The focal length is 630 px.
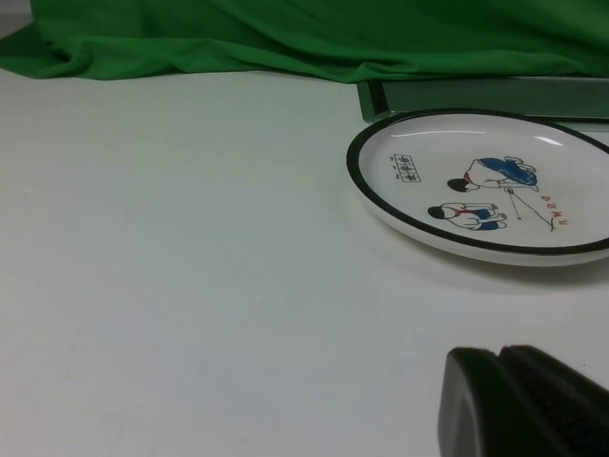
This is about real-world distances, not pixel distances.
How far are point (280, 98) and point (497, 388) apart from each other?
498mm

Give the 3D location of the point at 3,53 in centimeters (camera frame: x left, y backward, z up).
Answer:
(30.8, -63.2, 18.0)

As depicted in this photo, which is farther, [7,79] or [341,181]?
[7,79]

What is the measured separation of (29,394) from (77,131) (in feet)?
0.91

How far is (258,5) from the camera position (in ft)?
1.98

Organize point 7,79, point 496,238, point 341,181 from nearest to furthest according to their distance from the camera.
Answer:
point 496,238 → point 341,181 → point 7,79

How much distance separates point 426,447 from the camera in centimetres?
27.3

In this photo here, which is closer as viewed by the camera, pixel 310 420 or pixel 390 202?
pixel 310 420

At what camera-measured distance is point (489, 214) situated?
416 millimetres

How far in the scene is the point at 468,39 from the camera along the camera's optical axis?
619 millimetres

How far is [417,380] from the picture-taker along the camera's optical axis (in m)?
0.30

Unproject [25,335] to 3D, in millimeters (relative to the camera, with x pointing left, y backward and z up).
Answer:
(143, -315, -55)

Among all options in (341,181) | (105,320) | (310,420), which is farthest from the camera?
(341,181)

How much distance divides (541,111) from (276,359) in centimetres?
36.7

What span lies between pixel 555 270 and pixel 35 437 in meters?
0.29

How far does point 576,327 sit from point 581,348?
16mm

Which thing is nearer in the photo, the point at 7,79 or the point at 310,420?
the point at 310,420

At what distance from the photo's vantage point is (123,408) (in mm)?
280

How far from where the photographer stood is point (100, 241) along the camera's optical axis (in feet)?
1.26

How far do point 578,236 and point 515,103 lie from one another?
0.21 metres

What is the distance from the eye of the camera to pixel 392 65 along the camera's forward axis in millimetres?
610

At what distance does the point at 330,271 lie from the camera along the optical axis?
0.37m

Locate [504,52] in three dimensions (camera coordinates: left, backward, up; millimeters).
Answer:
(-185, -614, 164)
